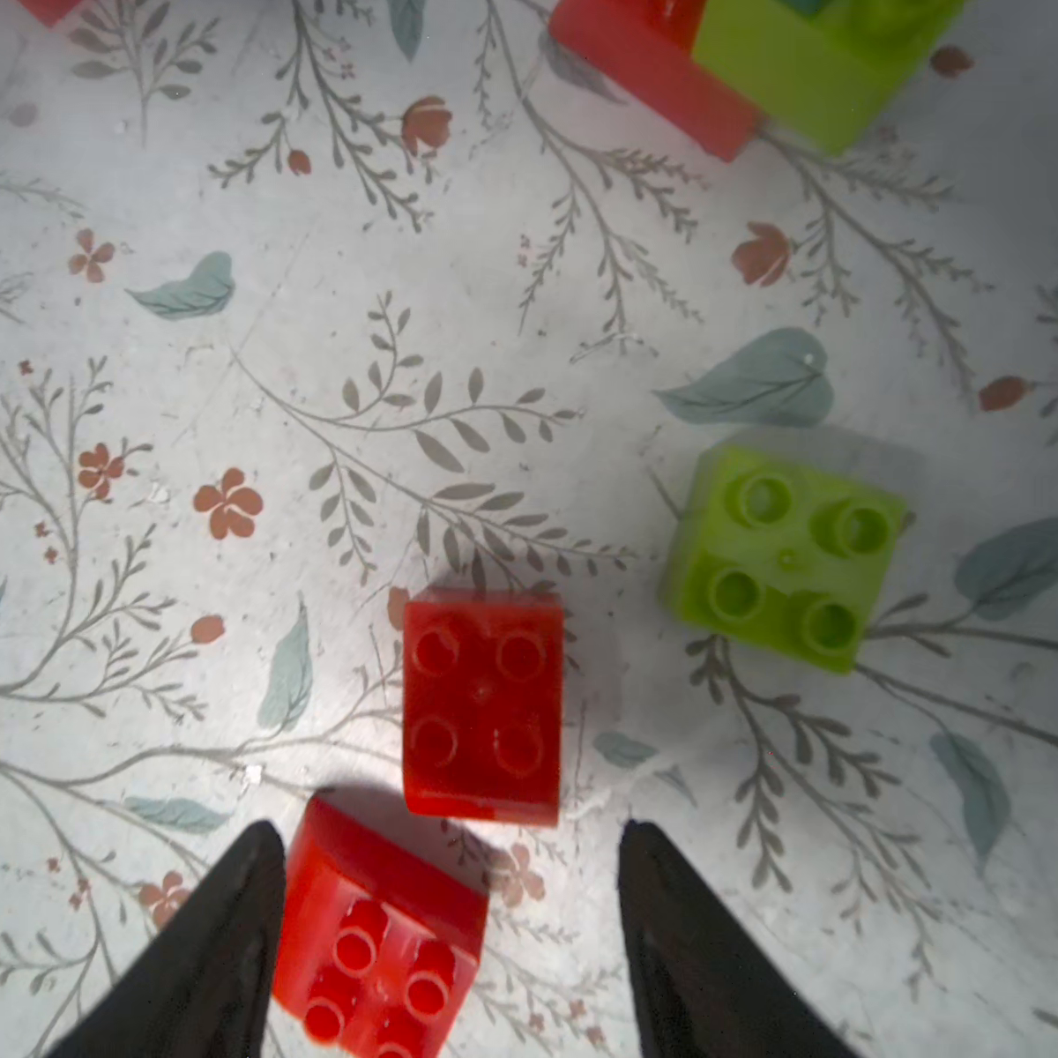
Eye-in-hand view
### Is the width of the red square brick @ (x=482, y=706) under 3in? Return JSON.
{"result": true}

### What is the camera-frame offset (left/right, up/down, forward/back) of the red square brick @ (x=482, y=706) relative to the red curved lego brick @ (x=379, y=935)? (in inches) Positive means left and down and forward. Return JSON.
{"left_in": -0.8, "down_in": -1.8, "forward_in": -0.2}

